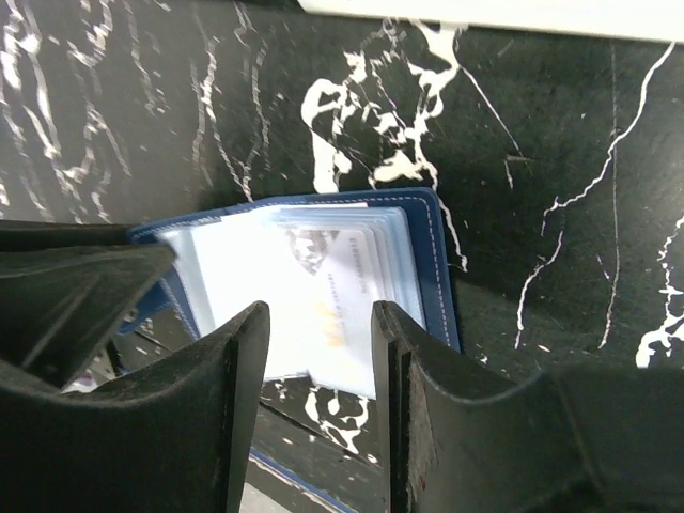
Distance of the spot at pixel x=234, y=457 from the lens? Say it as you would aloud.
ninety-nine millimetres
Estimate the distance between the camera and the spot at pixel x=48, y=140. Say it as you would aloud.
two hundred sixty-four millimetres
What's the z-distance of the spot at pixel x=538, y=153 from the camera? Say it as you would aloud.
one hundred thirty-one millimetres
Is the spot at pixel x=600, y=317 further back in the scene than the spot at pixel x=55, y=327? True or false?
false
Please report the distance between the lens and the spot at pixel x=383, y=390. Say it as you would aloud.
one hundred twenty-eight millimetres
Q: distance between the spot at pixel x=600, y=317 and the spot at pixel x=538, y=153? Say it as you would aloud.
sixty-three millimetres
How long would a straight line from the spot at pixel x=234, y=457 to the spot at pixel x=385, y=60 be? Say it as you would aloud.
one hundred twenty-seven millimetres
